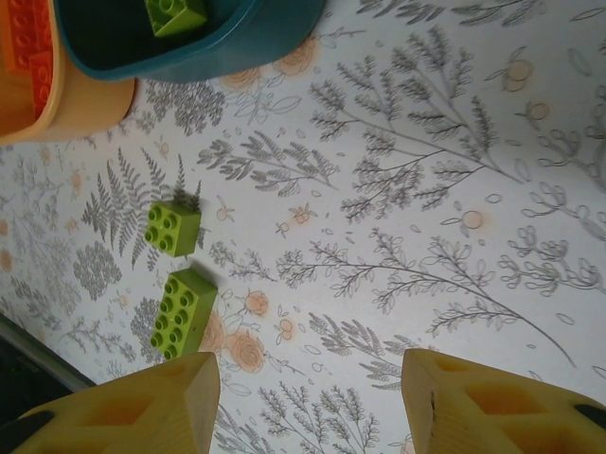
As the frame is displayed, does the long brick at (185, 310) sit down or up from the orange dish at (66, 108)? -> down
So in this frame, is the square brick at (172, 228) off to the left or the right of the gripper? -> left
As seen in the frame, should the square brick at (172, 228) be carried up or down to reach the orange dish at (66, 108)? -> up
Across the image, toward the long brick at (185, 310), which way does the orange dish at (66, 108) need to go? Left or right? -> right
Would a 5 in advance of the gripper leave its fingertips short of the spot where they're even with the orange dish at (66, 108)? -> yes
